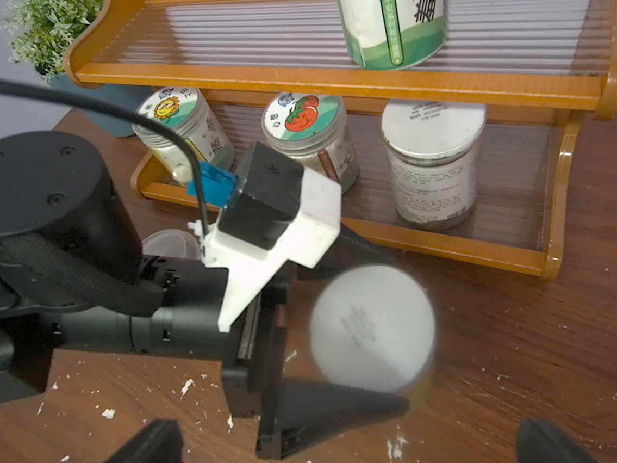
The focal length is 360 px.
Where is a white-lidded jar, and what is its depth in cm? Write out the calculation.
Location: (371, 337)
Endpoints: (310, 316), (436, 337)
Size in pixels = sqrt((436 - 310)^2 + (337 - 316)^2) = 128 px
Real size ≈ 8.5 cm
Depth = focal length * real size / size in pixels = 360 * 8.5 / 128 = 23.9 cm
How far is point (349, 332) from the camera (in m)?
0.24
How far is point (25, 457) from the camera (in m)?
0.36
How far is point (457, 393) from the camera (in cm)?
30.1
